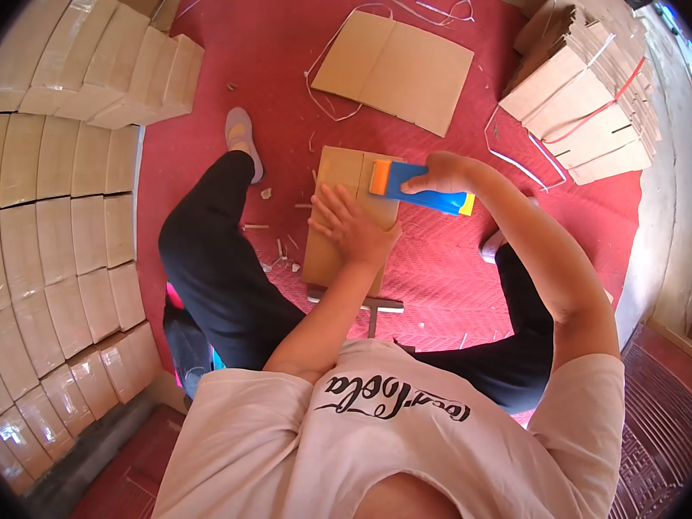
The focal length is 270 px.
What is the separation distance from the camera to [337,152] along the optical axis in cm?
42.9

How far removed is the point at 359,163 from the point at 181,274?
327 millimetres

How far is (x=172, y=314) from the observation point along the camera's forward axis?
491 millimetres

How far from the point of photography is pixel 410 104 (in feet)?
2.000

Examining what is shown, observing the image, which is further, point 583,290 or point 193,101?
point 193,101

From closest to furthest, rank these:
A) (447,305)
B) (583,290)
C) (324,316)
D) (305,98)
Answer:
1. (583,290)
2. (324,316)
3. (305,98)
4. (447,305)

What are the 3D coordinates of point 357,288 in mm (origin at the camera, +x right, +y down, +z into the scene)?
(17, 42, 381)

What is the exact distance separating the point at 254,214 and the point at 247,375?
1.868ft

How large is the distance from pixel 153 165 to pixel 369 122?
2.468 feet

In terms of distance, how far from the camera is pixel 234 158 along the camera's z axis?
559mm

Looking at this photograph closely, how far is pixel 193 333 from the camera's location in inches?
19.23

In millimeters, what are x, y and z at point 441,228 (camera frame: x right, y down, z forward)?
(259, -84, 688)

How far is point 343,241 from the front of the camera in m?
0.435

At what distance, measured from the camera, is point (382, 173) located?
39.4 centimetres

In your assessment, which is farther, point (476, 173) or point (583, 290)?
point (476, 173)

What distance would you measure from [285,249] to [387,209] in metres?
0.387

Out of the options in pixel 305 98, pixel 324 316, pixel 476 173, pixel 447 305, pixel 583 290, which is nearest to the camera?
pixel 583 290

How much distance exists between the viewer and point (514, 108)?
1.806ft

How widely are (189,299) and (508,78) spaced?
3.150 feet

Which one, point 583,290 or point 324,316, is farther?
point 324,316

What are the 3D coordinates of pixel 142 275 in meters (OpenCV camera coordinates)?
(-0.796, 0.063, 0.814)

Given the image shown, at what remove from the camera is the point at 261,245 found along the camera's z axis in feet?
2.455

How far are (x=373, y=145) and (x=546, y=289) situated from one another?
554mm
